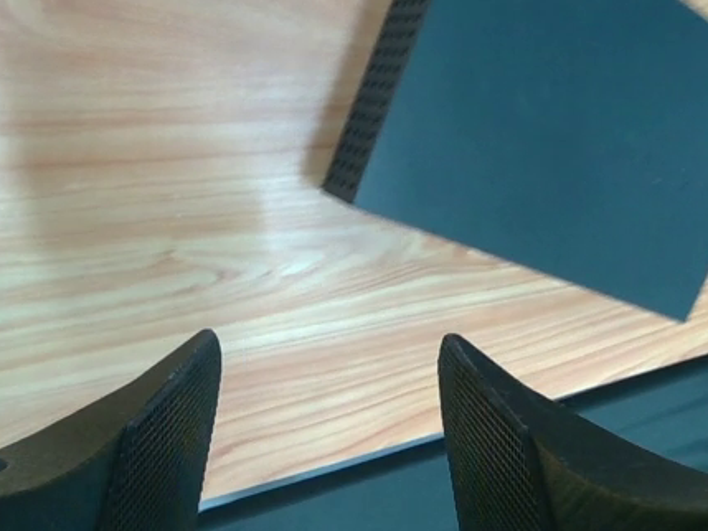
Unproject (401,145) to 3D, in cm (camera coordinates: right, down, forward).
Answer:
(1.3, -3.4, 18.2)

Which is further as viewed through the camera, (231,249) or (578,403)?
(578,403)

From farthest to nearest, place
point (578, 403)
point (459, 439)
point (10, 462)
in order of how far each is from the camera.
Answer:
point (578, 403) > point (459, 439) > point (10, 462)

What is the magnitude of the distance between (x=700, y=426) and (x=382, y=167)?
237 mm

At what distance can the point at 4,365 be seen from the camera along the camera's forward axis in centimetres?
17.8

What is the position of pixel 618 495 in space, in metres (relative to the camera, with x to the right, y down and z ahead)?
(0.026, 0.023, 0.065)

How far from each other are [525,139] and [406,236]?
50 mm

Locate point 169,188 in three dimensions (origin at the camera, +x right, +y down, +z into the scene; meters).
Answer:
(-0.053, -0.022, 0.183)

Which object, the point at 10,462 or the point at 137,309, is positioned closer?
the point at 10,462

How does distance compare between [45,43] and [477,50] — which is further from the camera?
[477,50]

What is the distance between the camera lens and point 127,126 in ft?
0.57

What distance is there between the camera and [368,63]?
19.5cm

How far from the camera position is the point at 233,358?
20.7cm

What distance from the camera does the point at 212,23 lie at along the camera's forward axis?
17.5cm

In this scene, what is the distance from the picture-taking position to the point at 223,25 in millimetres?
176

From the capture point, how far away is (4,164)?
16.3 centimetres

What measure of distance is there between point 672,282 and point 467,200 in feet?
0.34

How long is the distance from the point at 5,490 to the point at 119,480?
0.02 meters

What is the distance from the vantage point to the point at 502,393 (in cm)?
10.9

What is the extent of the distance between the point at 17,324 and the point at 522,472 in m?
0.15

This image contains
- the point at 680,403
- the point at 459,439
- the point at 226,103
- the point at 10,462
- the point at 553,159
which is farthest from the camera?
the point at 680,403

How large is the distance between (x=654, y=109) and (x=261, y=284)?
143mm

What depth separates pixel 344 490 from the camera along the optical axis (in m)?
0.24
